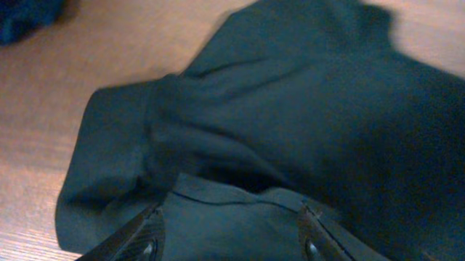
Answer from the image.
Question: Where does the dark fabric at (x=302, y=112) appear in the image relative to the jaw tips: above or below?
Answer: Above

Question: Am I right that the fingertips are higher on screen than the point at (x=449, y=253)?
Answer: Yes

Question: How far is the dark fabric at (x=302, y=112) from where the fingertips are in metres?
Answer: About 0.182 metres

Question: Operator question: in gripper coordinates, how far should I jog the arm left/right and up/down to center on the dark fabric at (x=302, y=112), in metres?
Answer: 0.074 metres right, then 0.020 metres down

